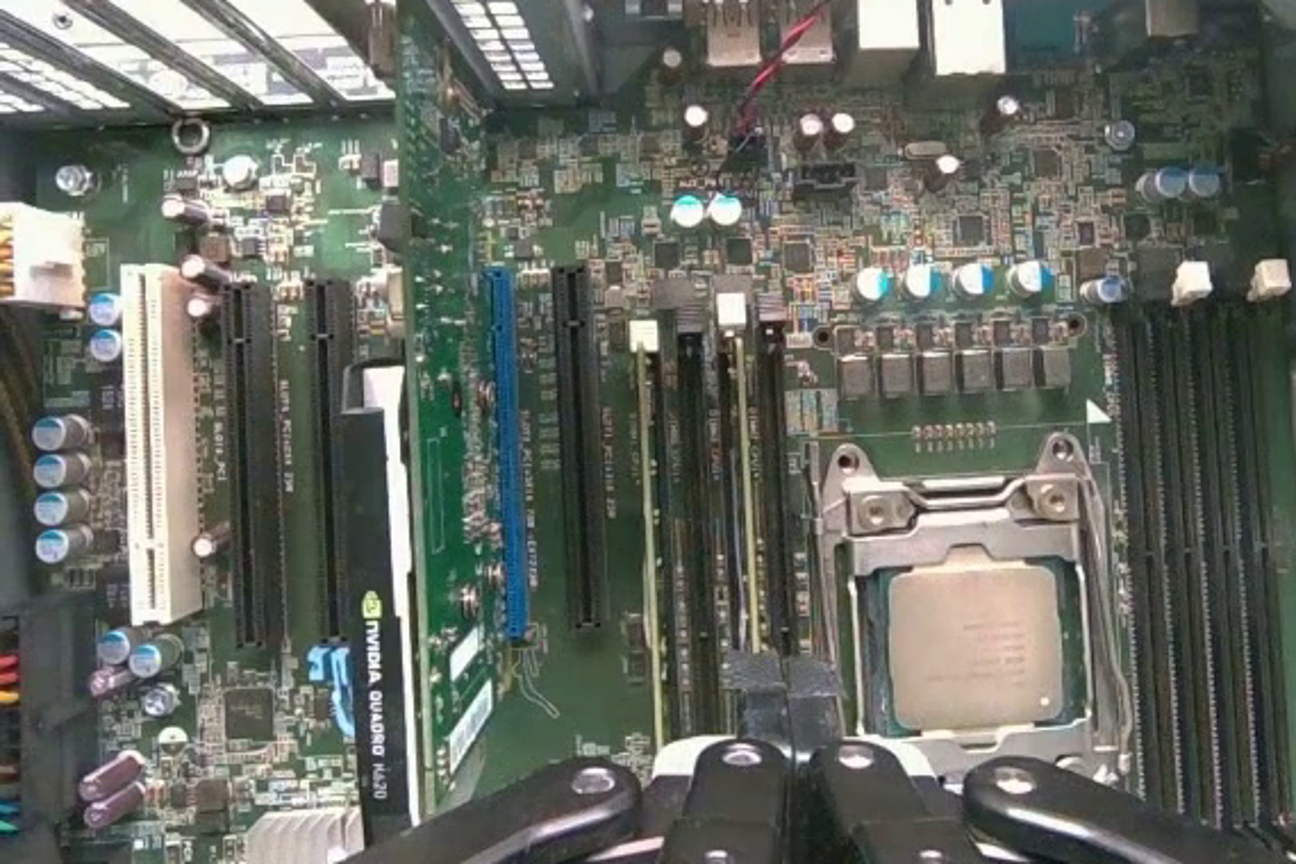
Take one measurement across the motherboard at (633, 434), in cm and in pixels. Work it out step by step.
Real span ~ 31.1 cm
Edge pixels: (64, 464), (1284, 400)
Span in pixels = sqrt((1284 - 64)**2 + (464 - 400)**2) = 1222 px
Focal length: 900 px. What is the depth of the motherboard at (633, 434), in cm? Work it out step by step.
Depth = focal length * real span / span in pixels = 900 * 31.1 / 1222 = 22.9 cm
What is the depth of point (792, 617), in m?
0.228
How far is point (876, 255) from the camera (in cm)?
23.4
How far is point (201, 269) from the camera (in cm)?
21.6
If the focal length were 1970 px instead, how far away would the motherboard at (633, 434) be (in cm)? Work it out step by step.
Depth = focal length * real span / span in pixels = 1970 * 31.1 / 1222 = 50.1 cm
